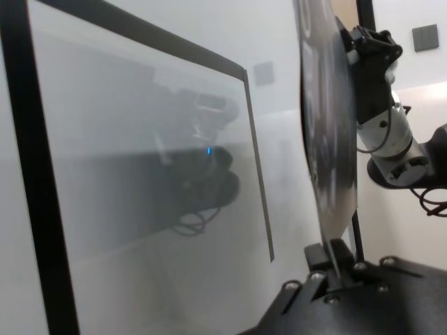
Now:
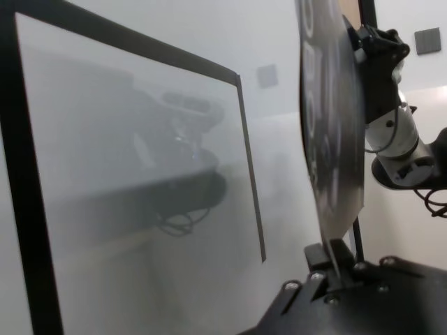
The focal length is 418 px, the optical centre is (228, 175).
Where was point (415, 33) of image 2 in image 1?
[413, 30]
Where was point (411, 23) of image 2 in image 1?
[408, 20]
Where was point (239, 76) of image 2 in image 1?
[246, 71]
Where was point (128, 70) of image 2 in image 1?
[140, 62]
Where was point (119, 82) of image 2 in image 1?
[133, 75]
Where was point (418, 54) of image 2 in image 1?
[416, 50]
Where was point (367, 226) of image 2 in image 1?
[365, 224]
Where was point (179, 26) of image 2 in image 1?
[189, 18]
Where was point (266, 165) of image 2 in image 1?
[272, 162]
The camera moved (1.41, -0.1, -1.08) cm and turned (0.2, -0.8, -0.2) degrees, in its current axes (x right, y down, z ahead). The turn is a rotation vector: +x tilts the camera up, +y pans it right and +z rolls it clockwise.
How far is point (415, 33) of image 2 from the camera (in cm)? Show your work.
Same point in image 1: (413, 30)
Lens distortion: small
With the camera's turn undone = (413, 30) rotated by (-0.2, 0.8, 0.2) degrees = (420, 31)
Disparity in x = 420 - 415 = 5 px, too small to triangulate
Depth ≈ 162.5 cm
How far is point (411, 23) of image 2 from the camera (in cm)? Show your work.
Same point in image 1: (408, 20)
Lens distortion: small
With the camera's turn undone = (408, 20) rotated by (-0.2, 0.8, 0.2) degrees = (415, 21)
Disparity in x = 415 - 411 = 4 px, too small to triangulate
Depth ≈ 162.7 cm
